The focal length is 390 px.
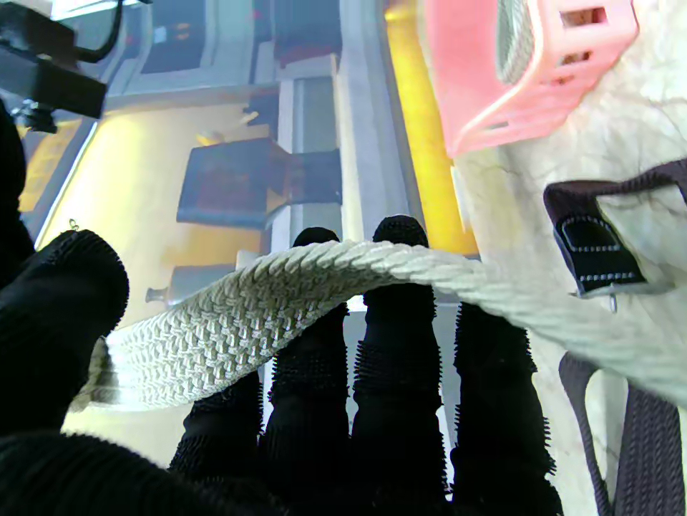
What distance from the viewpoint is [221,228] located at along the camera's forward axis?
55.8cm

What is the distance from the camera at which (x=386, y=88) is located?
0.73m

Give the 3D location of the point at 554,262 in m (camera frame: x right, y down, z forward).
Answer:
(0.174, 0.004, 0.345)

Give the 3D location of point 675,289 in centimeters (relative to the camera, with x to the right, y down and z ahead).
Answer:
(17.0, 1.6, 21.7)

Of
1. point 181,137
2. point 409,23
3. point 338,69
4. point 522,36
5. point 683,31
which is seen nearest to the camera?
point 683,31

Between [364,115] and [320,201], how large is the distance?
0.20 m

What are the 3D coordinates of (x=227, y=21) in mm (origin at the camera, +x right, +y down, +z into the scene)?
(-263, -528, 870)

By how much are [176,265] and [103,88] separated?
0.37 m

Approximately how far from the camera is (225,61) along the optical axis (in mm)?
803

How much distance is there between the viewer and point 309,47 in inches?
31.97

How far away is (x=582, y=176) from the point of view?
0.29 metres

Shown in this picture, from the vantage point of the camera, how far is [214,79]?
0.77 meters

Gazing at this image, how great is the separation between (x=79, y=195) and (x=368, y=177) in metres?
0.47

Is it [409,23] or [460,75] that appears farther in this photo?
[409,23]

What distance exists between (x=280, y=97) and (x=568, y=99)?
1.838 ft

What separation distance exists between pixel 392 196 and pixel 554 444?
14.44 inches

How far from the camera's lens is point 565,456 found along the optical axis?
0.35 metres

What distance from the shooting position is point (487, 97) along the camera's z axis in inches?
12.51

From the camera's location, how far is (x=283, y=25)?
33.85 inches

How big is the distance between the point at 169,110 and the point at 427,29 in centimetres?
54.7

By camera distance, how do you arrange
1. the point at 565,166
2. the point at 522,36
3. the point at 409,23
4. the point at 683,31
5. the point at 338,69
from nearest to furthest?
the point at 683,31
the point at 522,36
the point at 565,166
the point at 338,69
the point at 409,23

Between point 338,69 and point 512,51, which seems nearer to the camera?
point 512,51

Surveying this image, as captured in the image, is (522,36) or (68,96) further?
(522,36)
